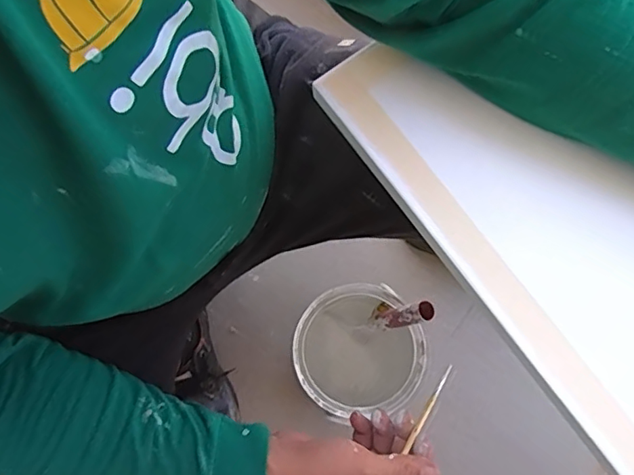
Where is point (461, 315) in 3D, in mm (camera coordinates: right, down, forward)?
(239, 129, 881)

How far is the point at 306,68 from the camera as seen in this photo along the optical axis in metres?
0.47

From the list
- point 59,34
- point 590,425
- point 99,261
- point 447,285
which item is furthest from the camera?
point 447,285

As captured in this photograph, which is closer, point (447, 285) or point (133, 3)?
point (133, 3)

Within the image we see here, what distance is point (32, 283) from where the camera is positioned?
0.33 meters

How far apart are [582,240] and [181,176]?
0.911ft

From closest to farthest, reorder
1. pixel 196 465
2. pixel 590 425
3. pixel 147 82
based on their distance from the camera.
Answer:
pixel 147 82 < pixel 590 425 < pixel 196 465

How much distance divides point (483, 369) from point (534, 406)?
0.09 meters

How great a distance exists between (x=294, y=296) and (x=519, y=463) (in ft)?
1.46

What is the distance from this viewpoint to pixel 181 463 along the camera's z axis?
39.6cm

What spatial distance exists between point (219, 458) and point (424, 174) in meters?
0.26

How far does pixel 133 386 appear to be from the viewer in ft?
1.42

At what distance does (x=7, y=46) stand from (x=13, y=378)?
28.2 cm

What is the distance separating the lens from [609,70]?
11.18 inches

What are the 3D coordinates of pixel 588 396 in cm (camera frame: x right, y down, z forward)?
(16.0, 9.4, 31.3)

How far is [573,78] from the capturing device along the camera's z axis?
292 millimetres

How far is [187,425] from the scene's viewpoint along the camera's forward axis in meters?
0.41

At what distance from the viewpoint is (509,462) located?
83.9 cm

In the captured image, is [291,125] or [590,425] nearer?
[590,425]

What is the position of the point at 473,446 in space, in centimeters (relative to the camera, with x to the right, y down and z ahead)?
(25.3, 33.7, 85.9)

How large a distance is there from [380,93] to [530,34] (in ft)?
0.33

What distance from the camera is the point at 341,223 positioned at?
49.6 centimetres

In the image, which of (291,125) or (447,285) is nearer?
(291,125)
